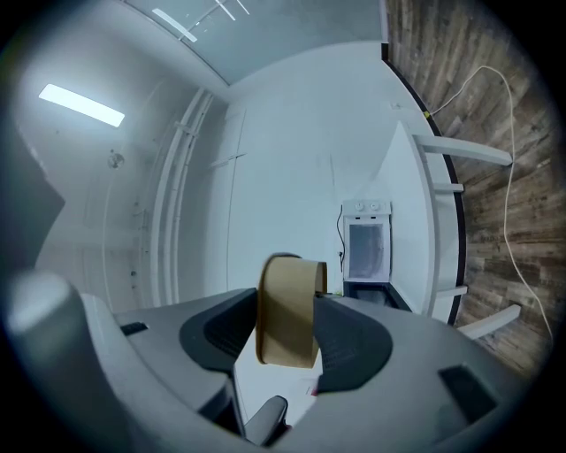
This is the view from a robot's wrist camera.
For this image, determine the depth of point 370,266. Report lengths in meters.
Roughly 0.674 m from the viewpoint.

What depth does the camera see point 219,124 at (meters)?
2.109 m or so.

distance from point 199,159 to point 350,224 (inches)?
96.7 in or so.

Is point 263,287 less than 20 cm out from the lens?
Yes

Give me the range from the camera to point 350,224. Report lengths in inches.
Close to 28.8 in.

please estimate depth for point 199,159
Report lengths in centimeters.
192.8 cm, roughly.

